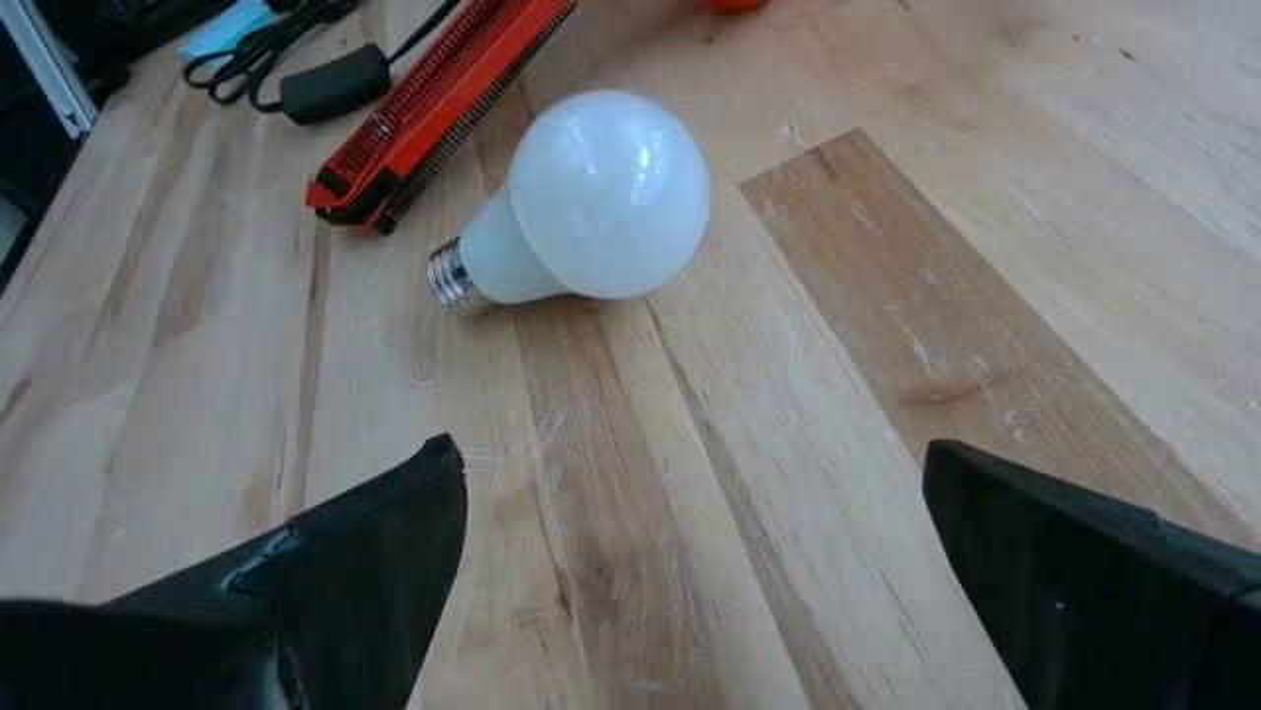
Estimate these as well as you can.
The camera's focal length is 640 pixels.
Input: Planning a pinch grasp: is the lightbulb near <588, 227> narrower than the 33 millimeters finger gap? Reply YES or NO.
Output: NO
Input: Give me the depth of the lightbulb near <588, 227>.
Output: 6.5 inches
